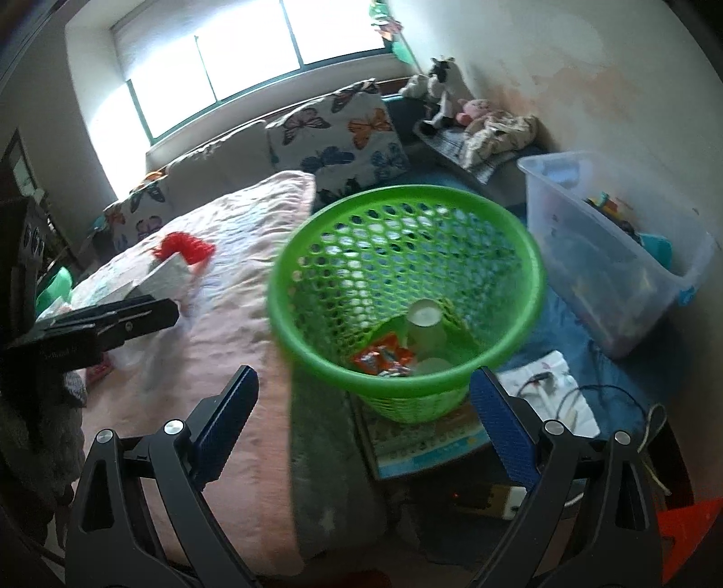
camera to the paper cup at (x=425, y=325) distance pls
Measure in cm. 38.5 cm
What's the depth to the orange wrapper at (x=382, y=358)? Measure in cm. 43.1 cm
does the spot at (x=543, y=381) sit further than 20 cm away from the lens yes
